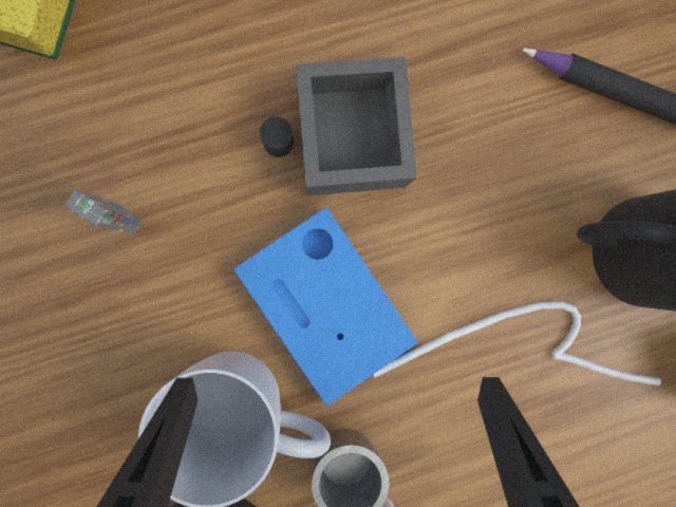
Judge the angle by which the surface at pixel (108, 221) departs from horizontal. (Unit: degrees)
90
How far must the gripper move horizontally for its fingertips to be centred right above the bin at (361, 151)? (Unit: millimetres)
125
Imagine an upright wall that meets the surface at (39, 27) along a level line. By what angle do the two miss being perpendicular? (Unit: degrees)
90
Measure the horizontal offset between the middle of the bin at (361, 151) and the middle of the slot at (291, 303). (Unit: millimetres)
125
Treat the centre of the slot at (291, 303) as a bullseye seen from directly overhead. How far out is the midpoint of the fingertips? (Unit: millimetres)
19
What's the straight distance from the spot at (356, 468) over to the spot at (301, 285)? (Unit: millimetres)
137
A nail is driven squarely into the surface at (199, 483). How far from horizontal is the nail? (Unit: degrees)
2
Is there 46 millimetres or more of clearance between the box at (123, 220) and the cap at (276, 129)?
yes
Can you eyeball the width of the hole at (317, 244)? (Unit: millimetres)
21
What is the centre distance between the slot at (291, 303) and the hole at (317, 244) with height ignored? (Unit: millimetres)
44
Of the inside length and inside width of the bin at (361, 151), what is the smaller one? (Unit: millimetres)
53
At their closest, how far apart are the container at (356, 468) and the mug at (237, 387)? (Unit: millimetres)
5
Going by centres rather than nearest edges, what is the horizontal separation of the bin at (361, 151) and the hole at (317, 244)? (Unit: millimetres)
82
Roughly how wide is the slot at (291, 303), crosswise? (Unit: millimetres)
8
